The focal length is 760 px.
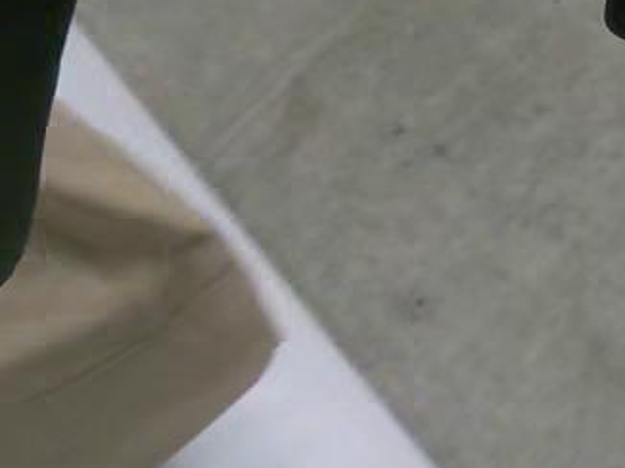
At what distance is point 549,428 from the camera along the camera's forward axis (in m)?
0.55

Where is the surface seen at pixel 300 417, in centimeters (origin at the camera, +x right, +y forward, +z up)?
(-0.7, 50.7, -12.2)

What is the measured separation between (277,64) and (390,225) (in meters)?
0.16

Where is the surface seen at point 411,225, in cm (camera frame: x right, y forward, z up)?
(7.8, 58.6, 0.7)

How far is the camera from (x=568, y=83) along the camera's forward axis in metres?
0.54

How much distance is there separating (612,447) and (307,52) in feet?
1.27

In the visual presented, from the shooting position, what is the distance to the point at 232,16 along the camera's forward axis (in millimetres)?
639

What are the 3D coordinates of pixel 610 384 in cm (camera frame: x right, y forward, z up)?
(21.9, 53.2, -11.1)

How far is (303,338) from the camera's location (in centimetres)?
58.0

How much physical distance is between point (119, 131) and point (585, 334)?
0.40 m

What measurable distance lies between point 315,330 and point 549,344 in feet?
0.59

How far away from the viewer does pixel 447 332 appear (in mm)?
577

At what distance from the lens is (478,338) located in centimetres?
56.8

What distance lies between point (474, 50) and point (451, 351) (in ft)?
0.76

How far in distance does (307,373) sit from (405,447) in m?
0.10

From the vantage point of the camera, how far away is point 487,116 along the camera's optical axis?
56.1 centimetres

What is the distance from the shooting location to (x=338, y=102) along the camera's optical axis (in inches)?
23.85

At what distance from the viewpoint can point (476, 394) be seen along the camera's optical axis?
1.870 ft
